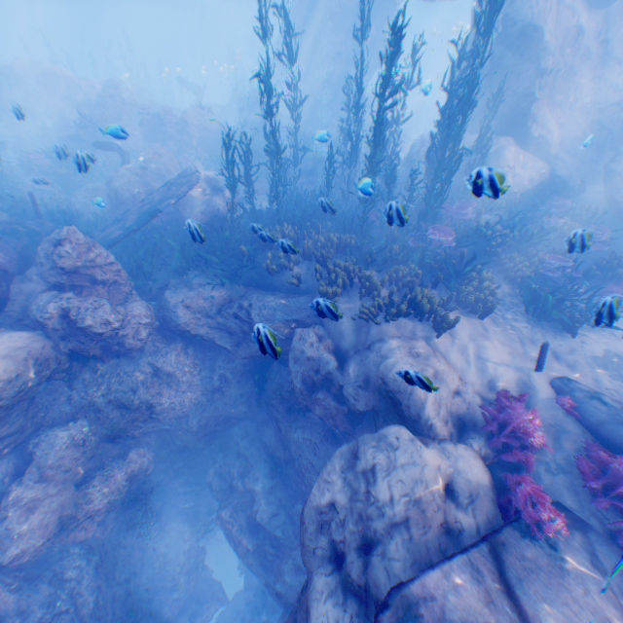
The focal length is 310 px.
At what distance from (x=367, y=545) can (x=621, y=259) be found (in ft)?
40.4

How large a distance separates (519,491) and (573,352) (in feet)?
17.1

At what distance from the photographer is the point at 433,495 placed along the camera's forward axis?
5.45 metres

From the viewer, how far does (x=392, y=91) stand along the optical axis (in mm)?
8641

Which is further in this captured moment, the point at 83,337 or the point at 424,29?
the point at 424,29

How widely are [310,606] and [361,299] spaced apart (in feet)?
21.3

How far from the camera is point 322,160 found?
72.4 ft

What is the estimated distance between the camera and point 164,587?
38.3ft

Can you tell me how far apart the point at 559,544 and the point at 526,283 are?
843 cm

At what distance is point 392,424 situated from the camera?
20.7 feet

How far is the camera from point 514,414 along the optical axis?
6.30m

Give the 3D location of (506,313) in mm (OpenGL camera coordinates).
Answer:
(6065, -76, -9680)

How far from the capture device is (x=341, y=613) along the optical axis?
15.8ft

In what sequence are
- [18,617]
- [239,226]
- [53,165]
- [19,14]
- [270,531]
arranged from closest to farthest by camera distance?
[18,617], [270,531], [239,226], [53,165], [19,14]

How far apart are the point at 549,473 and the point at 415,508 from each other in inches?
110

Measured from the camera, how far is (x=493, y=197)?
434 cm

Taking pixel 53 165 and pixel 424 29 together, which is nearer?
pixel 53 165

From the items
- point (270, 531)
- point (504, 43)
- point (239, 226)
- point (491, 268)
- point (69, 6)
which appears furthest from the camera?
point (69, 6)

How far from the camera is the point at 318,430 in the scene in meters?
9.12

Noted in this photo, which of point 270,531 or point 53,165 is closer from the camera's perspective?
point 270,531

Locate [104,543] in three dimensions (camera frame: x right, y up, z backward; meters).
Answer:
(-6.04, -6.78, -9.09)

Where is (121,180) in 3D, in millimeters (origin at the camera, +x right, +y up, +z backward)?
(-8386, 5769, -13727)

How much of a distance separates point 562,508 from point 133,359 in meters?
10.7
